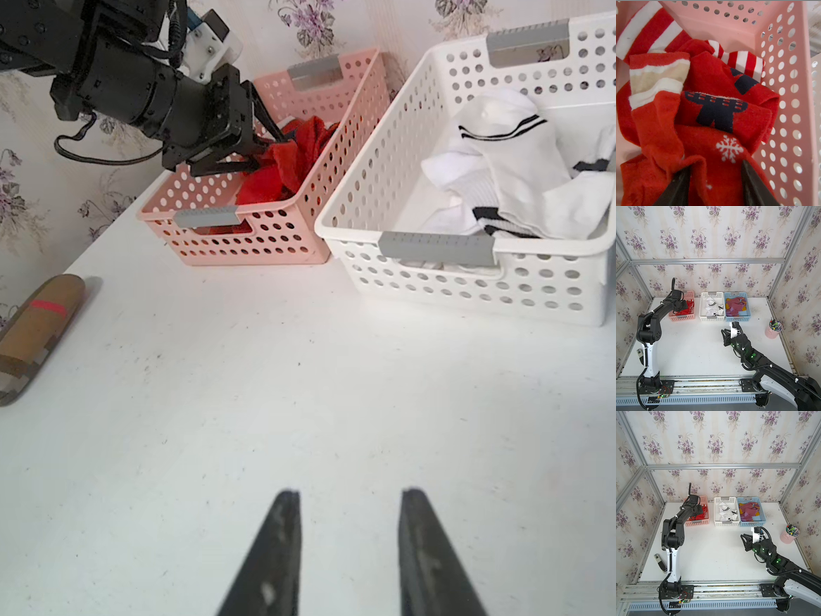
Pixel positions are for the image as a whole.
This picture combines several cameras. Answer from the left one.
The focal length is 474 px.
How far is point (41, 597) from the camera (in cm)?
32.9
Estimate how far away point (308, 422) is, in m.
0.35
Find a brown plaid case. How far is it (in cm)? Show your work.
Location: (25, 339)
Edge pixels: (7, 325), (48, 355)
Size in pixels = √((48 − 7)² + (355 − 325)²) = 51 px
Physical size ≈ 5.6 cm
Depth = focal length × physical size / size in pixels = 474 × 5.6 / 51 = 52.0 cm
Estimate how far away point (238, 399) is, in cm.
38.9
